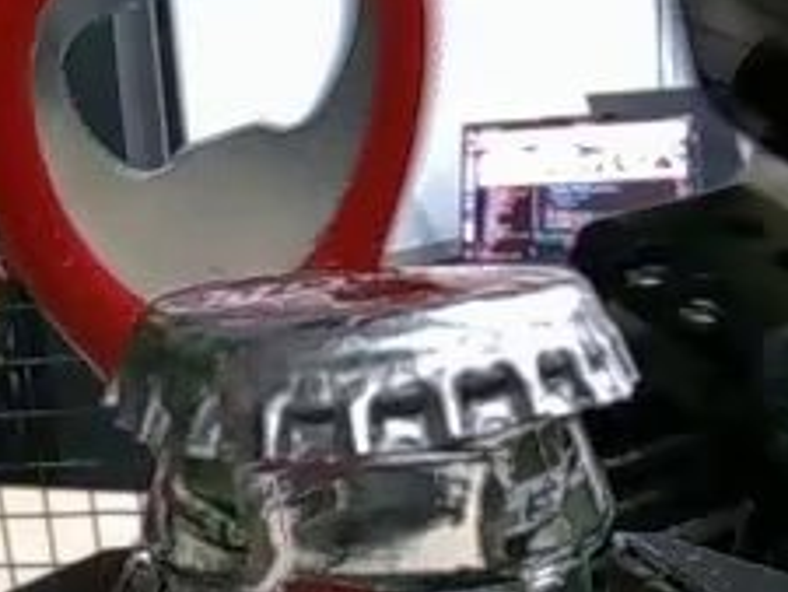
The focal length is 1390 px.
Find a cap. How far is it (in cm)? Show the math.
Location: (404, 359)
Edges: (120, 375), (623, 352)
Size in the image = √((623 - 120)² + (375 - 352)²) = 504 px
Real size ≈ 3.1 cm
Depth = focal length × real size / size in the image = 1390 × 3.1 / 504 = 8.5 cm
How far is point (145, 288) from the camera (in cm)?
11.9
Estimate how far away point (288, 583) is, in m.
0.08
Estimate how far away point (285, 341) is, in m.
0.08
